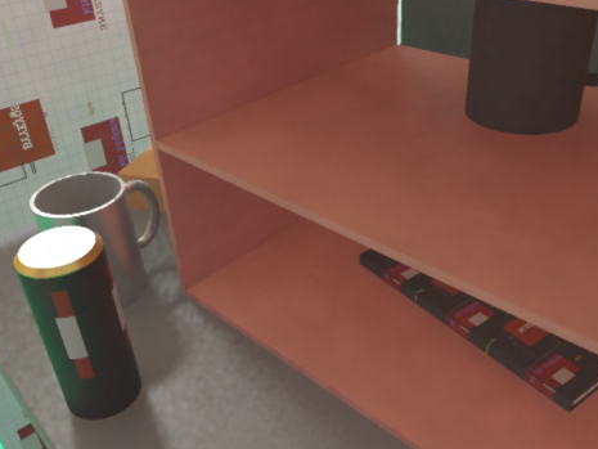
For this photo, is the point at (448, 323) or the mug located at (535, 63) closer to the camera? Use a full sentence. -> Between the mug located at (535, 63) and the point at (448, 323), the nearer to the camera turns out to be the mug located at (535, 63).
Range to the can located at (80, 320)? No need to be exact. Use a full sentence. -> The image puts the can located at (80, 320) at a depth of 392 millimetres.
Depth reading at the point at (480, 416)? No need to be exact. Use a full sentence. -> In this image, the depth of the point at (480, 416) is roughly 416 millimetres.
The point at (493, 422) — depth? No need to be exact. Use a full sentence. -> From the viewpoint of this photo, the point at (493, 422) is 411 millimetres away.
how far the can located at (80, 320) from the mug located at (535, 63)
No need to be exact. Use a full sentence. -> The estimated distance from the mug located at (535, 63) to the can located at (80, 320) is 344 millimetres.
How far from the camera would you say the point at (44, 290) is? No need to be exact. Use a full sentence. -> Looking through the camera, the point at (44, 290) is about 376 millimetres away.
How far from the camera would you say the point at (419, 308) is? No need to be exact. Use a full sentence. -> The point at (419, 308) sits 514 millimetres from the camera.
Which has the lower depth value, the point at (335, 210) or the point at (203, 37)? Use a full sentence. -> Depth-wise, of the point at (335, 210) and the point at (203, 37), the nearer is the point at (335, 210).
